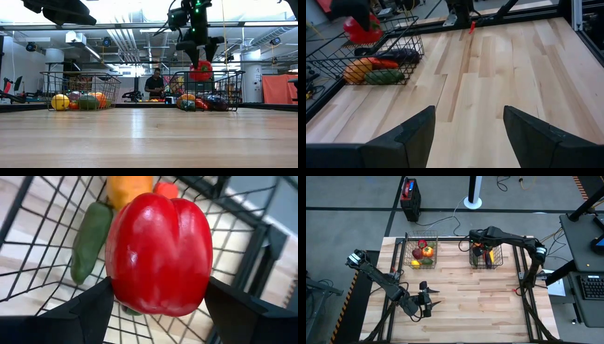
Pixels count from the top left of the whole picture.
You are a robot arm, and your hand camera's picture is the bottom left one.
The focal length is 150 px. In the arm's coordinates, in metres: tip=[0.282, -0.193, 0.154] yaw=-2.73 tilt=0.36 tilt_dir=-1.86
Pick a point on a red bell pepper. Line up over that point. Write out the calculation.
Red bell pepper: at (159, 255)
Where the gripper would land: (162, 284)
Gap right in the image ≈ -0.009 m
Gap up in the image ≈ 0.021 m
Image right, in the arm's axes = (cos(yaw), sin(yaw)) = (cos(-2.73), sin(-2.73)) = (-0.916, -0.400)
Image up, in the arm's axes = (-sin(yaw), cos(yaw)) = (0.400, -0.916)
Move = gap right · image right + gap up · image up = -0.009 · (-0.916, -0.400) + 0.021 · (0.400, -0.916) = (0.017, -0.016) m
New position = tip + move = (0.282, -0.193) + (0.017, -0.016) = (0.299, -0.209) m
Length of the move = √(0.017² + (-0.016)²) = 0.023 m
Lined up before moving (within 0.02 m)? 0.023 ≥ 0.02, so no
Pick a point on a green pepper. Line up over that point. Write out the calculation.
Green pepper: at (88, 241)
Where the gripper would land: (162, 284)
Gap right in the image ≈ -0.067 m
Gap up in the image ≈ 0.032 m
Image right, in the arm's axes = (cos(yaw), sin(yaw)) = (cos(-2.73), sin(-2.73)) = (-0.916, -0.400)
Image up, in the arm's axes = (-sin(yaw), cos(yaw)) = (0.400, -0.916)
Move = gap right · image right + gap up · image up = -0.067 · (-0.916, -0.400) + 0.032 · (0.400, -0.916) = (0.074, -0.003) m
New position = tip + move = (0.282, -0.193) + (0.074, -0.003) = (0.356, -0.196) m
Length of the move = √(0.074² + (-0.003)²) = 0.074 m
Lined up before moving (within 0.02 m)? 0.074 ≥ 0.02, so no
